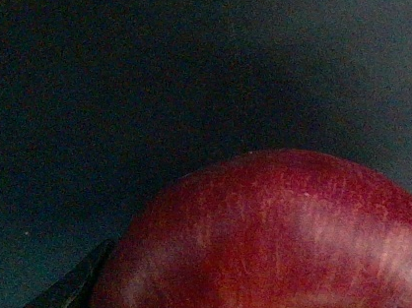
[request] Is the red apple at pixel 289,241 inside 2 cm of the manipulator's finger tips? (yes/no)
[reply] No
